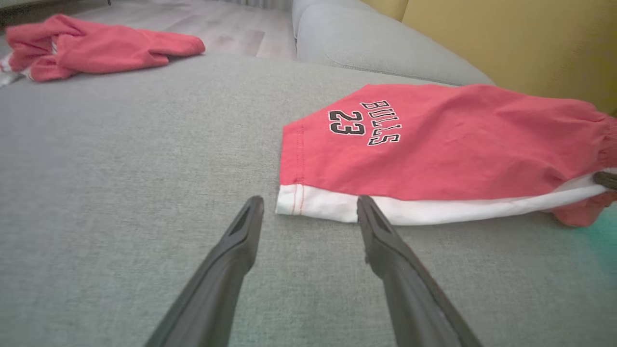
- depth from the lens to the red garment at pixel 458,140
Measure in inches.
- 7.7 inches.
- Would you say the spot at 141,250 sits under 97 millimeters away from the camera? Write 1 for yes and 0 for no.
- 0
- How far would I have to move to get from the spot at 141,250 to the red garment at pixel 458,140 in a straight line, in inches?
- 9.7 inches.
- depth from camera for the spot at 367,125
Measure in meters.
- 0.206 meters.
